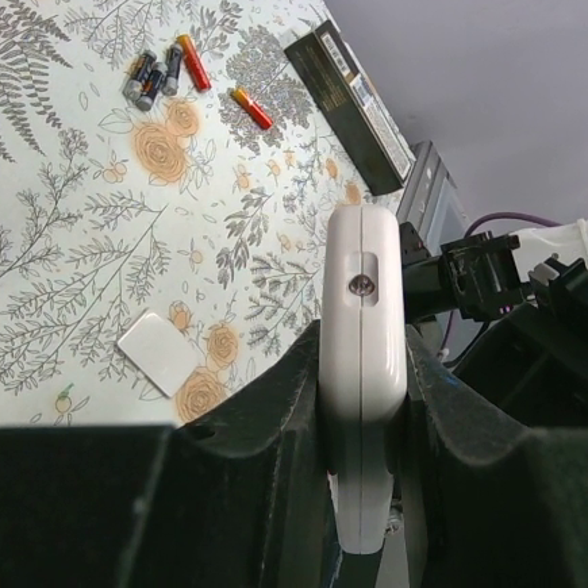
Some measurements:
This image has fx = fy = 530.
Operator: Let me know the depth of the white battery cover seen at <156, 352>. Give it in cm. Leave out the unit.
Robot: 32.2
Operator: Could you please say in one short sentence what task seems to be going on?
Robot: A gripper is handling a white plastic device, seemingly to change its batteries.
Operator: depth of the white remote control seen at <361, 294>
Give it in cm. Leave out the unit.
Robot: 10.4
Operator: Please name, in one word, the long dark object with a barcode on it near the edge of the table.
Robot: Box
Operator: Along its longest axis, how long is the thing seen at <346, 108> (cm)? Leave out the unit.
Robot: 18.6
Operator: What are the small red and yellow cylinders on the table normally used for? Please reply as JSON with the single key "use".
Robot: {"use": "powering small electronic devices"}
